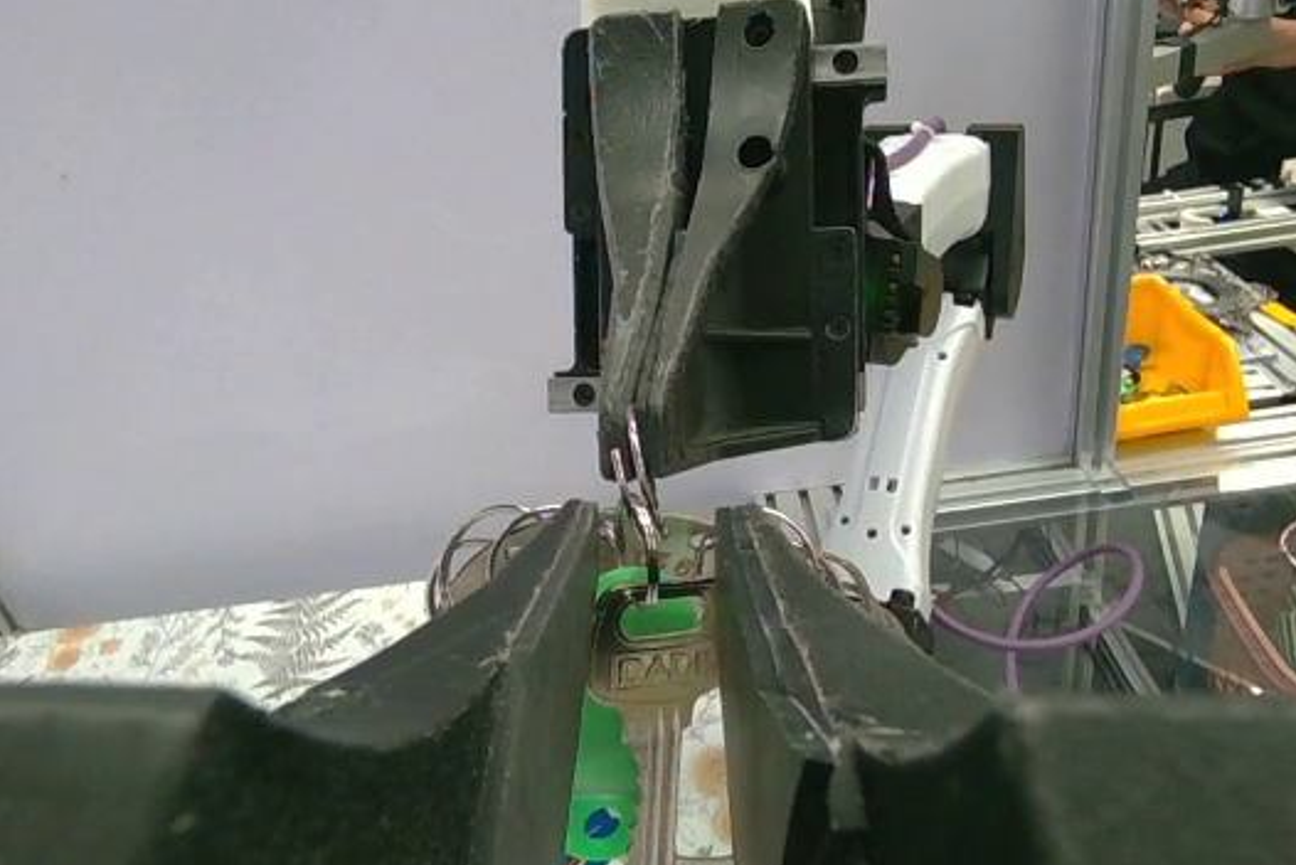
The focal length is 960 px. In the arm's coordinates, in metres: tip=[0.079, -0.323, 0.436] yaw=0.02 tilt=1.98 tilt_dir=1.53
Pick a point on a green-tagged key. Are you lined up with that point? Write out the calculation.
Green-tagged key: pixel (649, 691)
Spot straight below the gripper: (664, 612)
Offset right in the image ≈ -0.005 m
Offset up in the image ≈ -0.004 m
Image right, in the arm's axes = (cos(yaw), sin(yaw)) = (cos(0.02), sin(0.02)) = (1.000, 0.020)
Image up, in the arm's axes = (-sin(yaw), cos(yaw)) = (-0.020, 1.000)
Move = offset right · image right + offset up · image up = -0.005 · (1.000, 0.020) + (-0.004) · (-0.020, 1.000) = (-0.005, -0.004) m
Target = tip + move = (0.079, -0.323) + (-0.005, -0.004) = (0.074, -0.327) m
Length of the move = √((-0.005)² + (-0.004)²) = 0.006 m
Lined up (within 0.02 m)? 0.006 < 0.02, so yes
